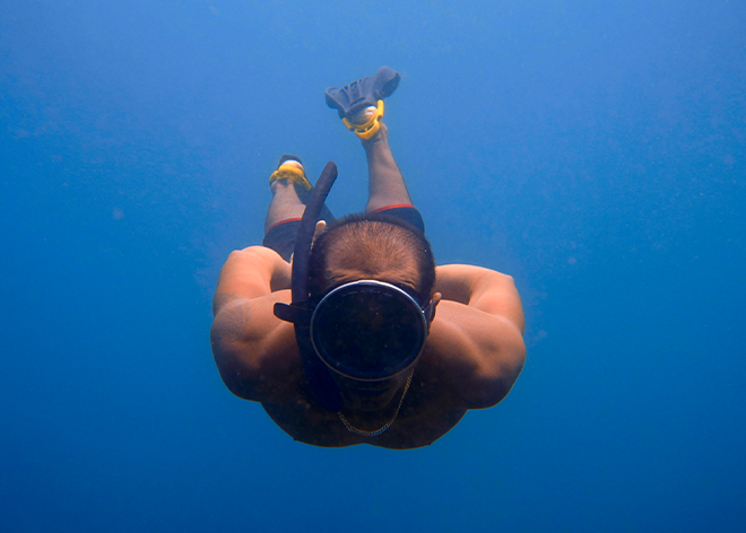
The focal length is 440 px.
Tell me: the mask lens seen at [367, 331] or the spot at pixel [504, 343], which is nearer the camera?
The mask lens seen at [367, 331]
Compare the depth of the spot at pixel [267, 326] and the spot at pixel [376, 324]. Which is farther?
The spot at pixel [267, 326]
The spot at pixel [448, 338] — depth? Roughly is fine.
70 centimeters
